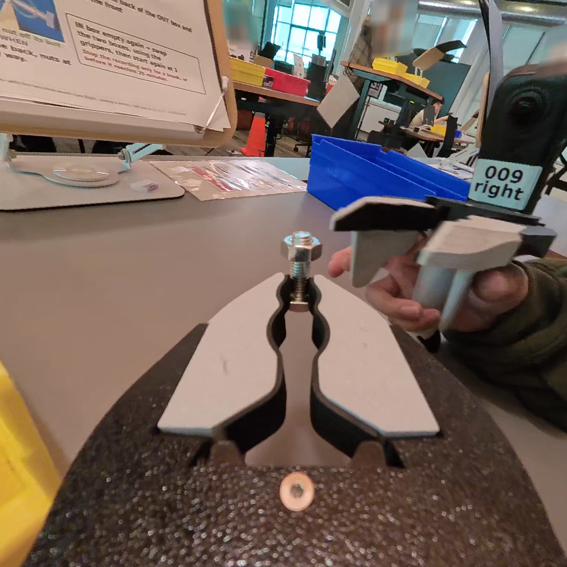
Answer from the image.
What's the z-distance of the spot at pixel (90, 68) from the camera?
Roughly 287 millimeters.
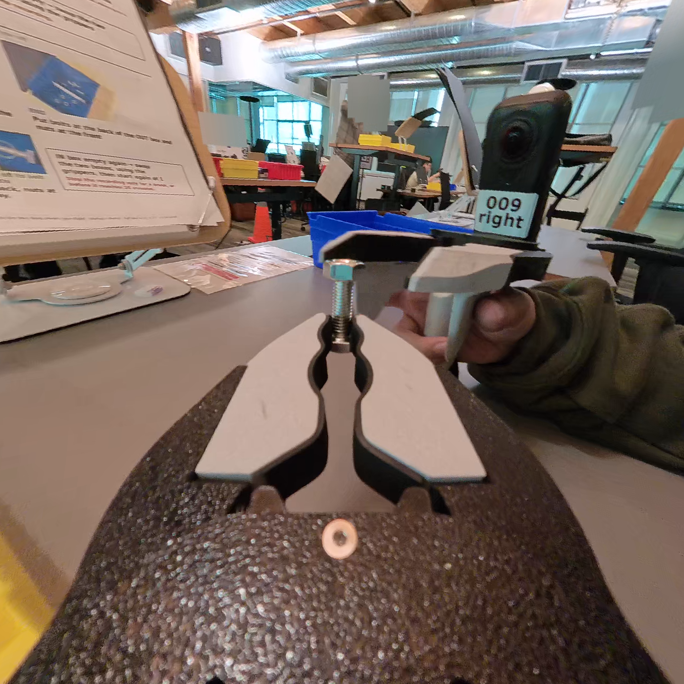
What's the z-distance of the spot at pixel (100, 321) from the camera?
Roughly 343 millimeters.
